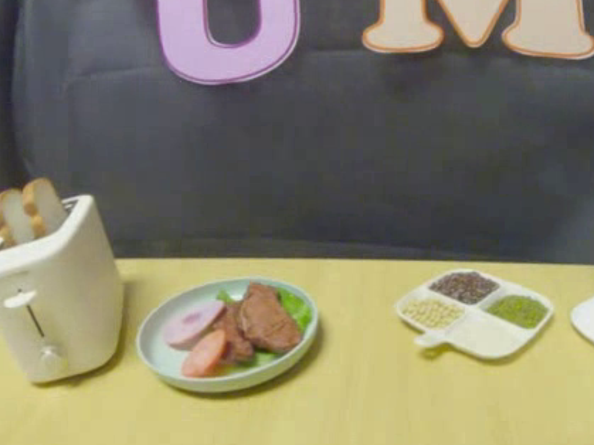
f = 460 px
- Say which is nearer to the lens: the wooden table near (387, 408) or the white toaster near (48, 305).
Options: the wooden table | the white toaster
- the wooden table
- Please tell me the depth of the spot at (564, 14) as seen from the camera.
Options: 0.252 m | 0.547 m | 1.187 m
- 0.547 m
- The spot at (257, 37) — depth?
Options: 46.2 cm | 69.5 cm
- 69.5 cm
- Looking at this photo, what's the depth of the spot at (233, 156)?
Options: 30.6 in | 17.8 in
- 30.6 in
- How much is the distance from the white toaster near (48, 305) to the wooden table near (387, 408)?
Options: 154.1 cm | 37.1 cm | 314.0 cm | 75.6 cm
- 37.1 cm
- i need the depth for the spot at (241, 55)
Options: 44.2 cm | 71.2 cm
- 71.2 cm
